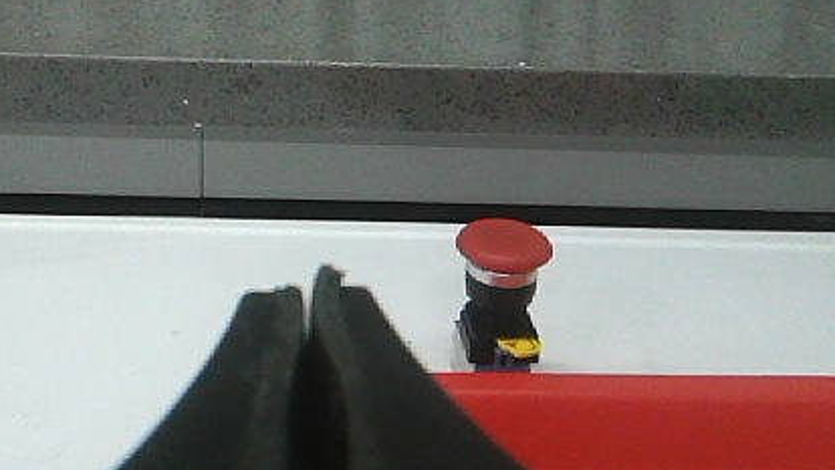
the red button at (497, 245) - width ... 3.7 cm.
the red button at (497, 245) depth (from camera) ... 40.6 cm.
